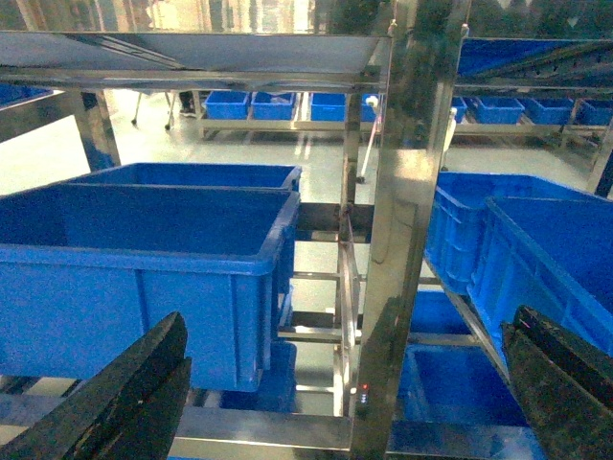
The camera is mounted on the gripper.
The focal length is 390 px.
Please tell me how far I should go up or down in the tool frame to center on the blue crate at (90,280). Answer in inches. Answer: 6.7 in down
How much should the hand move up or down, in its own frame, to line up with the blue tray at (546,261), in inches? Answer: 6.2 in down
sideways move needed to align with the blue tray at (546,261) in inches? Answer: 9.3 in right
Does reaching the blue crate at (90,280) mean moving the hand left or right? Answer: left
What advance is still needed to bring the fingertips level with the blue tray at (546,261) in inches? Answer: about 10.3 in
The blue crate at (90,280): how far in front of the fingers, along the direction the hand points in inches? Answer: about 9.8 in
